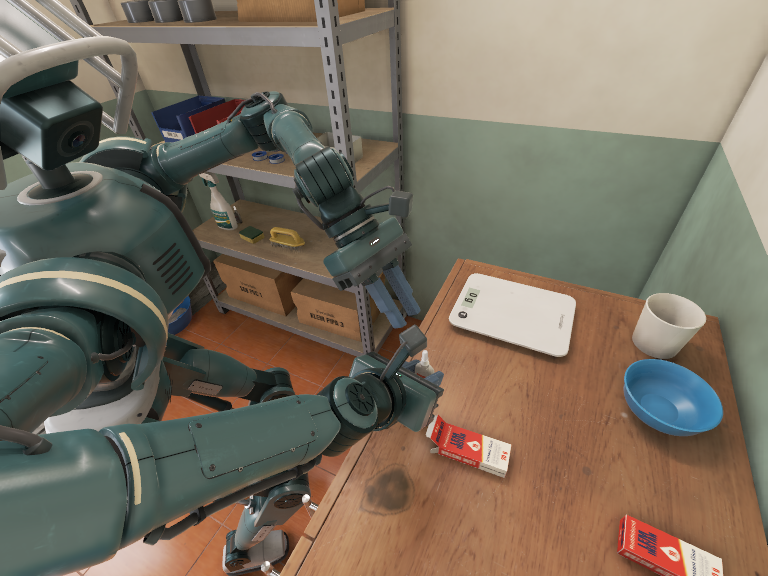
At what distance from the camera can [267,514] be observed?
93.2cm

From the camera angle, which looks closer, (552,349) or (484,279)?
(552,349)

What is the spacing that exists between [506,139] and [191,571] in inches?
66.44

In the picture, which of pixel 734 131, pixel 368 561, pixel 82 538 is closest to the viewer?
pixel 82 538

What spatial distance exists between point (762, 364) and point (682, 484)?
22.7 cm

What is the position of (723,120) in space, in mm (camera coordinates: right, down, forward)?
(857, -423, 950)

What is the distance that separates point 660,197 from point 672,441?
848 millimetres

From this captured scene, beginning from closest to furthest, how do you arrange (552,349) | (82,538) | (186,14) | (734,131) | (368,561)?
(82,538), (368,561), (552,349), (734,131), (186,14)

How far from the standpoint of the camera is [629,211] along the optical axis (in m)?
1.179

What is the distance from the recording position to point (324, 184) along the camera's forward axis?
45.7 cm

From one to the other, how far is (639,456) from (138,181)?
848 millimetres

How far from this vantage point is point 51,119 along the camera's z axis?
413 mm

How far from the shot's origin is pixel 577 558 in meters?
0.454

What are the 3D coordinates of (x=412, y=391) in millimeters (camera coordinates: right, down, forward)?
(33, 120, 436)

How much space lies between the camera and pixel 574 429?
1.887 ft

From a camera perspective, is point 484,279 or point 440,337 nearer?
point 440,337

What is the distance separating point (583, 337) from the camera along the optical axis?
2.326 ft

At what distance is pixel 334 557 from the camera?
46.8cm

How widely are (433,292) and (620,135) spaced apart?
0.948 meters

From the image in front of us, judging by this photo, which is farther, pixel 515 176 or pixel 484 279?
pixel 515 176

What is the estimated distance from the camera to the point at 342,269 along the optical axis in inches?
18.22

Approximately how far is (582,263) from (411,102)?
2.710ft

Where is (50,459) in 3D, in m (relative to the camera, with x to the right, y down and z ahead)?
(-0.163, 0.084, 0.185)
